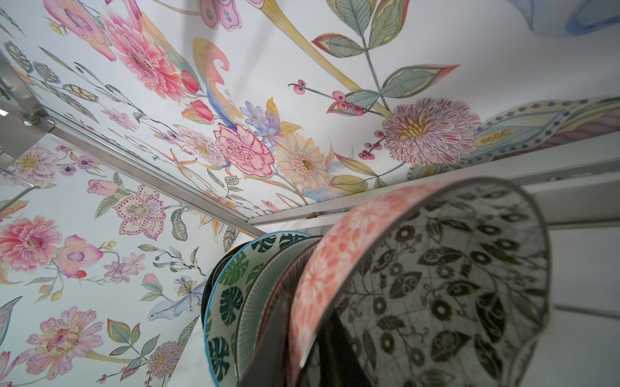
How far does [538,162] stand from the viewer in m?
0.18

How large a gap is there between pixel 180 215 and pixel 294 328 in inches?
31.81

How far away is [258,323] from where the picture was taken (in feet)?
0.41

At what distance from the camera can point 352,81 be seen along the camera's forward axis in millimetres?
215

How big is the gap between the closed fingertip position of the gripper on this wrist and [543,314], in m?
0.11

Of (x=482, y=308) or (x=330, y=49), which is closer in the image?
(x=482, y=308)

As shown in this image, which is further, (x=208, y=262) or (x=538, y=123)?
(x=208, y=262)

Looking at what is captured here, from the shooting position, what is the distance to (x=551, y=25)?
0.13m

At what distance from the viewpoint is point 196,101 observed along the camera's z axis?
0.34 meters

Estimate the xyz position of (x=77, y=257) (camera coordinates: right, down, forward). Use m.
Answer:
(-0.635, 0.196, 0.612)

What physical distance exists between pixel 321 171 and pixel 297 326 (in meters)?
0.30

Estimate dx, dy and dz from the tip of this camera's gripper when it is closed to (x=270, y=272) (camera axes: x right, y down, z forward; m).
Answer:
(-0.019, 0.003, 0.044)

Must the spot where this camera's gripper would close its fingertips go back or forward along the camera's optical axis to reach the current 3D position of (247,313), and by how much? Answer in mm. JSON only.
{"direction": "forward", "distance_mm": 32}

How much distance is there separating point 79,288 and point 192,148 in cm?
52.0

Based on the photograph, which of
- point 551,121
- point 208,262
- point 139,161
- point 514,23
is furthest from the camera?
point 208,262

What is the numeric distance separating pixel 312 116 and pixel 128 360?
84.0 cm

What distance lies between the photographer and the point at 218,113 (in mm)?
350

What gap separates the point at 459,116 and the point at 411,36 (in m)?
0.08

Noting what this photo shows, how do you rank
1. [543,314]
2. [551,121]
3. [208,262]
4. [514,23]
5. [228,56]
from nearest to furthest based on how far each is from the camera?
[543,314] → [514,23] → [551,121] → [228,56] → [208,262]

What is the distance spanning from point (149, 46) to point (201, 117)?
116mm

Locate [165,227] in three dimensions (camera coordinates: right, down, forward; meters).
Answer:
(-0.459, 0.139, 0.728)

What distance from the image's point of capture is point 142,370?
63.9cm

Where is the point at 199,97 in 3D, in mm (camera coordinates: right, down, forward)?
(-156, -123, 331)

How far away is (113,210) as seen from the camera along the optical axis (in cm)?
67.0

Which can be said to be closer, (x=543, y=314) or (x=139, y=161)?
(x=543, y=314)

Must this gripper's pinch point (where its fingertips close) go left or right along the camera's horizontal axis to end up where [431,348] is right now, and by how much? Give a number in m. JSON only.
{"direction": "right", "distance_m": 0.069}

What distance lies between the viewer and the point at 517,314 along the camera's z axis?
0.10 meters
